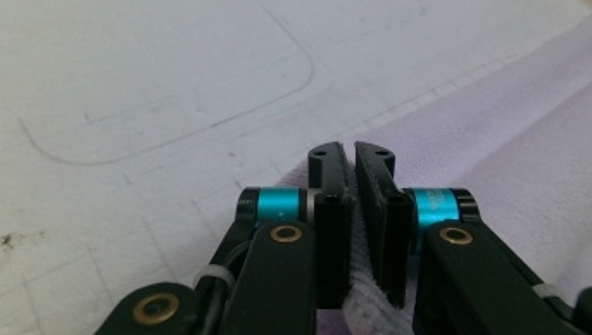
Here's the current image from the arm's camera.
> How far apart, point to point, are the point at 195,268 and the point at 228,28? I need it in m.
0.146 meters.
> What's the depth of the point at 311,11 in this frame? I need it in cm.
25.1 centimeters.
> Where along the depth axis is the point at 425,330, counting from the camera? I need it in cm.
7.4 centimeters.
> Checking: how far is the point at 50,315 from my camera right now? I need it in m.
0.122 meters.
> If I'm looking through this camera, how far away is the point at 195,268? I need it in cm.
13.9 centimeters.
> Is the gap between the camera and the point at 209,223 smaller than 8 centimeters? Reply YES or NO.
NO.
